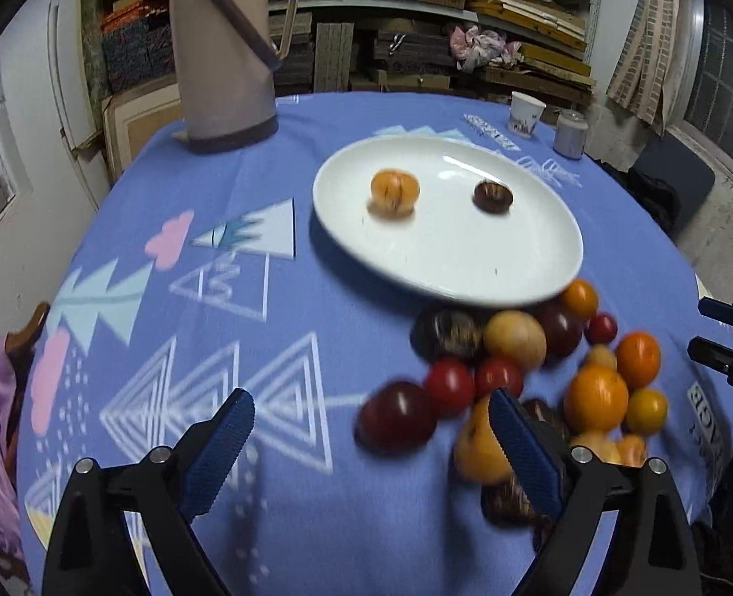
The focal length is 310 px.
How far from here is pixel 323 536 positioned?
12.2 centimetres

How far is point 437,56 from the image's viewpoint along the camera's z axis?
105.9 centimetres

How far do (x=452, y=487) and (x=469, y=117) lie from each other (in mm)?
634

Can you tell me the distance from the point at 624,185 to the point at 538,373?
1289mm

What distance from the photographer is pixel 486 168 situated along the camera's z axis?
0.330m

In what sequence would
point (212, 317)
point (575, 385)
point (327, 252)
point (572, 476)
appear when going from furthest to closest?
point (327, 252)
point (212, 317)
point (575, 385)
point (572, 476)

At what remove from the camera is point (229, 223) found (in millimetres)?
275

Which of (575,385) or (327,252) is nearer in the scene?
(575,385)

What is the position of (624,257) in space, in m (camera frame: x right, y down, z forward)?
(0.321, -0.054, 0.280)

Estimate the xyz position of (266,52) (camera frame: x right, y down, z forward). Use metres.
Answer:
(-0.136, -0.332, 0.301)

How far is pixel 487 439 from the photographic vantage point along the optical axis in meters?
0.123

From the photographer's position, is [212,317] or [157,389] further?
[212,317]

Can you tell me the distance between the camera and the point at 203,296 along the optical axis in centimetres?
21.7

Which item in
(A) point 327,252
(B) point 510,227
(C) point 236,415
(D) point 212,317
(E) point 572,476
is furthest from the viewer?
(B) point 510,227

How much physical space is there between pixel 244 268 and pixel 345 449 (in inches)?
6.38

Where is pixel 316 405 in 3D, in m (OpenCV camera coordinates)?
(-0.029, 0.063, 0.170)

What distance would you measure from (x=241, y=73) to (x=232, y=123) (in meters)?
0.078

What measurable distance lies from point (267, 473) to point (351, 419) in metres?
0.057

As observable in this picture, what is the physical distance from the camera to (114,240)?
0.836ft

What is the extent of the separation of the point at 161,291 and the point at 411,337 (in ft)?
0.682

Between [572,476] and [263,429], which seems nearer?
[572,476]

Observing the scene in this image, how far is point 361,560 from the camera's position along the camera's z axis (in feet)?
0.372

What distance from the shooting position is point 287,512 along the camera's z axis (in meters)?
0.129
